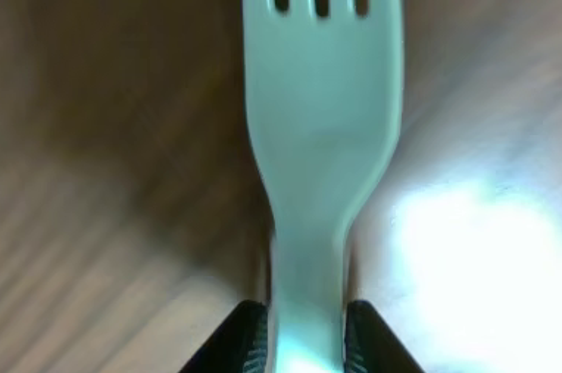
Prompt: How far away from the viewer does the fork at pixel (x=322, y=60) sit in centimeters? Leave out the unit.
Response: 7.9

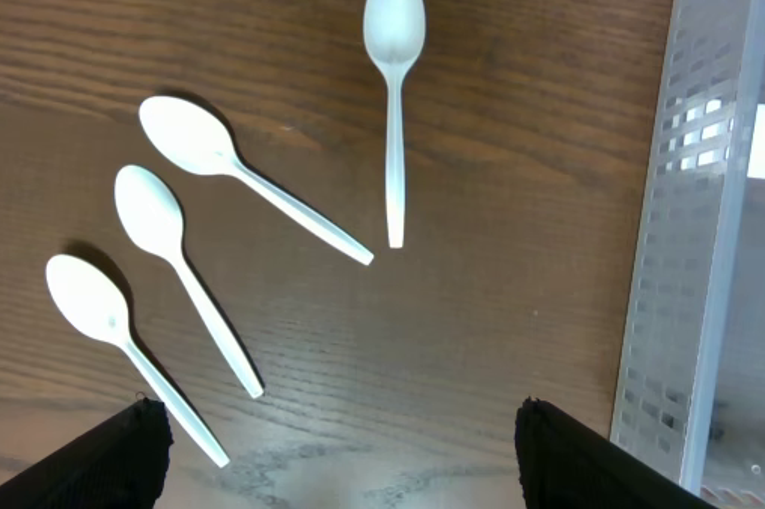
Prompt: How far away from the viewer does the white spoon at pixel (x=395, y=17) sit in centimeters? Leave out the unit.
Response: 29.1

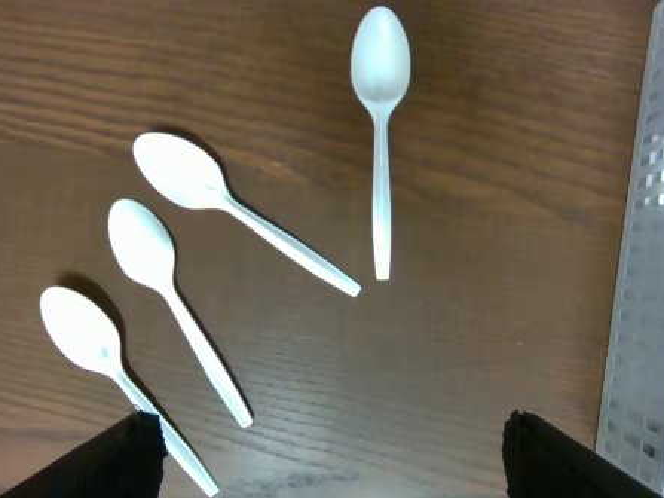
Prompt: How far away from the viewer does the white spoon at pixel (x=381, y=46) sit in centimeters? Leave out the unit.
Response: 29.7

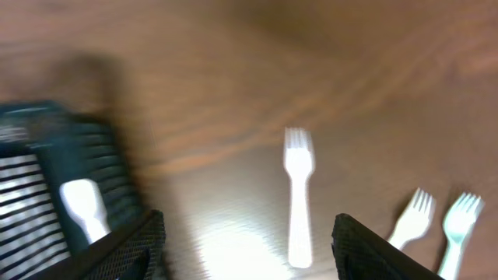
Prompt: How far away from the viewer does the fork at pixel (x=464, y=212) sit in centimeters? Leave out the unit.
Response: 27.3

